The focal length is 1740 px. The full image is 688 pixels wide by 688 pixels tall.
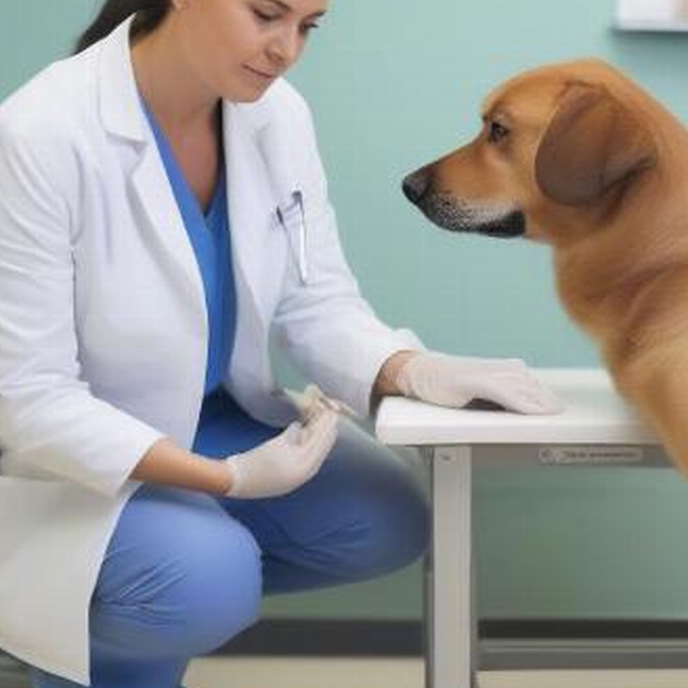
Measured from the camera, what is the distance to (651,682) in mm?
2835

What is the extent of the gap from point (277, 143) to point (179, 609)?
63 centimetres

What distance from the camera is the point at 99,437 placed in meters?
2.05

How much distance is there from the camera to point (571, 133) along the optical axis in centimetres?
200

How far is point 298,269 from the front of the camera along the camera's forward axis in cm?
238

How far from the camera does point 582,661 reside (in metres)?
2.47

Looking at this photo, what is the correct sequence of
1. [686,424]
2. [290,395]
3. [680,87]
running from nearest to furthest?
[686,424], [290,395], [680,87]

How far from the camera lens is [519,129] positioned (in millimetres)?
2066

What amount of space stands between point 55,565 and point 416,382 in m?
0.49

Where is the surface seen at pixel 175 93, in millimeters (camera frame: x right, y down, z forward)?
(-210, -313, 2198)

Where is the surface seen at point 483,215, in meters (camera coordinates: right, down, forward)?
(0.17, -0.16, 2.09)

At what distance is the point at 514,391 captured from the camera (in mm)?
2059

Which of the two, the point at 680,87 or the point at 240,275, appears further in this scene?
the point at 680,87

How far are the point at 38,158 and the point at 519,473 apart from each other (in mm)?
1175

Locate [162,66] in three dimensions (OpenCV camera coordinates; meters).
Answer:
(-0.22, -0.34, 2.18)

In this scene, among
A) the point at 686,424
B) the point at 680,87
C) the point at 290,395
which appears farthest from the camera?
the point at 680,87

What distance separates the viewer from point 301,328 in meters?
2.42

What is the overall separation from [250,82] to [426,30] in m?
0.87

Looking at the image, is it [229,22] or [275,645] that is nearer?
[229,22]

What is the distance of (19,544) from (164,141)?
1.74 ft

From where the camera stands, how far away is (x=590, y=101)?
2009 millimetres

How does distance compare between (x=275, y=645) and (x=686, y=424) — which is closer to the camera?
(x=686, y=424)

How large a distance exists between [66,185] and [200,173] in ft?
0.78
